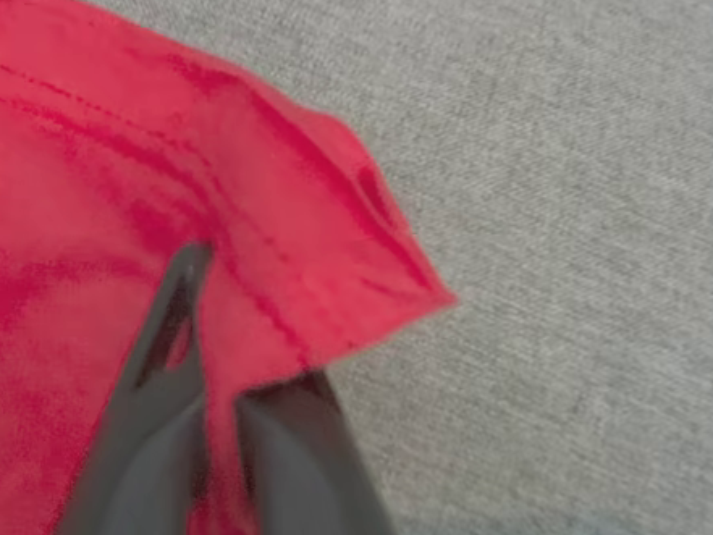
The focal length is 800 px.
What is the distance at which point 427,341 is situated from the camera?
0.17 metres

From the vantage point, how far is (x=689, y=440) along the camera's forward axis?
18.3 cm

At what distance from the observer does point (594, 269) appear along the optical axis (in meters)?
0.18

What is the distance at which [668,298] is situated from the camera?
18.5 cm

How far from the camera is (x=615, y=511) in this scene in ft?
0.58

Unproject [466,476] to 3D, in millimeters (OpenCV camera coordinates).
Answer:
(20, 41, 169)

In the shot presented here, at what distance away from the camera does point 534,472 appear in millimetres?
173

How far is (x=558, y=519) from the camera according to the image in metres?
0.17

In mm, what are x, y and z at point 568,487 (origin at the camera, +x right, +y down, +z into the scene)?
(41, 44, 175)

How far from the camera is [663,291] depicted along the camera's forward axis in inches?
7.28

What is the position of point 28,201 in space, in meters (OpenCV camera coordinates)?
(-0.067, -0.013, 0.153)

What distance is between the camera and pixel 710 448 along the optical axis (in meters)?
0.18
